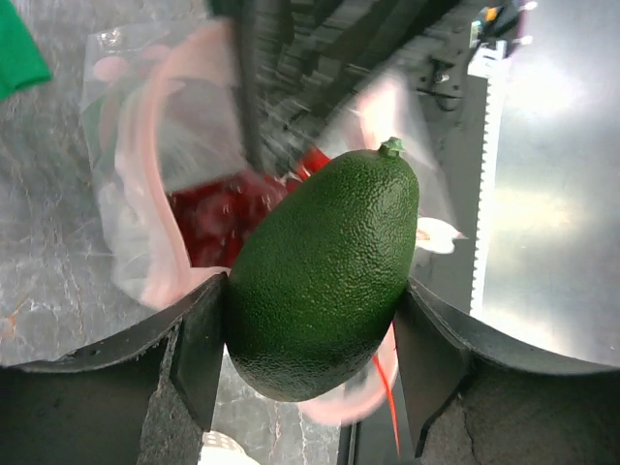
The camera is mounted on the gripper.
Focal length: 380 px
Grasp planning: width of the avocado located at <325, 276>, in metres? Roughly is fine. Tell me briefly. The breadth of the avocado located at <325, 276> is about 0.05 m.
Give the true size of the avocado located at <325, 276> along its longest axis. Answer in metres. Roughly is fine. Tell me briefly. The true length of the avocado located at <325, 276>, not its pixel size, is 0.09 m.
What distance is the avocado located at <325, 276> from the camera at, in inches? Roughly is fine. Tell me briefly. The distance from the camera to the avocado located at <325, 276> is 4 in.
